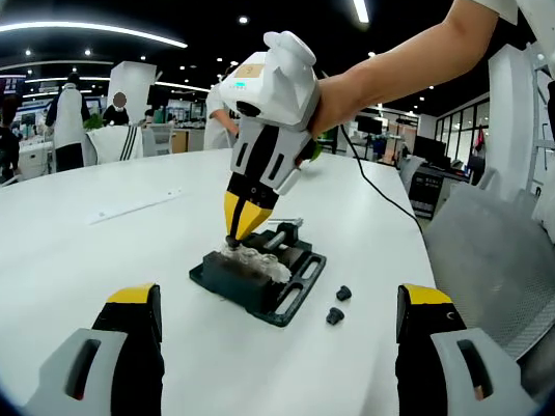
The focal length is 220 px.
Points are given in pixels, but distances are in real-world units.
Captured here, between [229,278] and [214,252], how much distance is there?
41mm

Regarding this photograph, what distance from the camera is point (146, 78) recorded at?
323.6 centimetres

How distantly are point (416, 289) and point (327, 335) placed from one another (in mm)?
144

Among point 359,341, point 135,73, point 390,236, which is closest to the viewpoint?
point 359,341

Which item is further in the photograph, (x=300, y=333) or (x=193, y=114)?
(x=193, y=114)

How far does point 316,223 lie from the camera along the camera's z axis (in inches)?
18.69

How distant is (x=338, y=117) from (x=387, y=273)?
0.252 meters

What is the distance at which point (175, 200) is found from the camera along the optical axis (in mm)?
502

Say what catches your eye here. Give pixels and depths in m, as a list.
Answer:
- stoppers (343, 294): 0.248 m
- vise (294, 286): 0.264 m

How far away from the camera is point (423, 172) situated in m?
2.292

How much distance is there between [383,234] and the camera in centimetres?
45.0

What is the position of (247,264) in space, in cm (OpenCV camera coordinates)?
(-3.2, 6.1, 23.0)

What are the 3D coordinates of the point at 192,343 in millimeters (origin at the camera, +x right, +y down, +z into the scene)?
(-80, 131, 168)

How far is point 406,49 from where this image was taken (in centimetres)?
16.6

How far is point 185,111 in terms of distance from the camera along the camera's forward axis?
4.828 m

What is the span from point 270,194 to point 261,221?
0.099 ft

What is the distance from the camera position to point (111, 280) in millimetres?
213

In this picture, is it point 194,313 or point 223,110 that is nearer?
point 194,313
